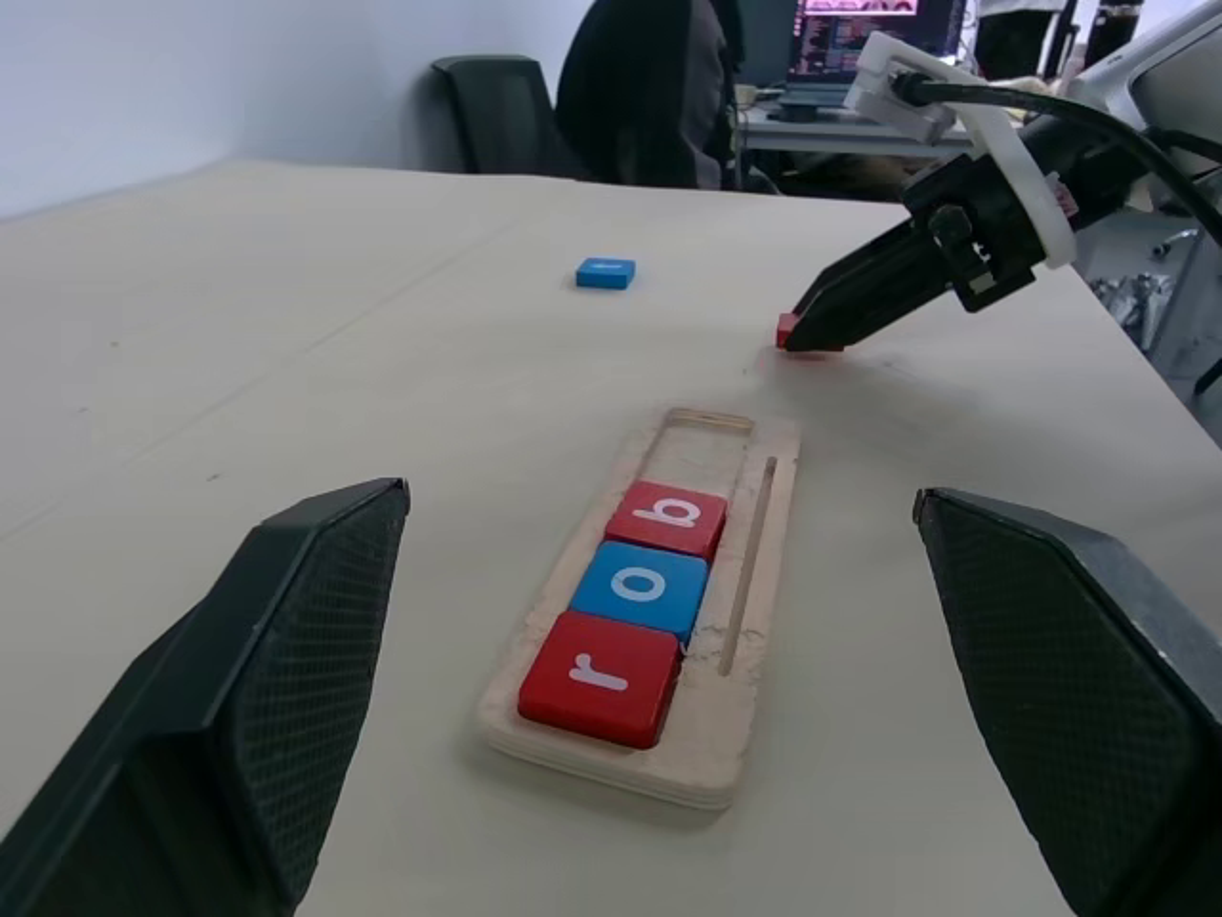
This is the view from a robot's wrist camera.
the red block @ (x=600, y=679) breadth (m) = 0.030
required jaw opening for the blue block @ (x=646, y=587) (m) = 0.029
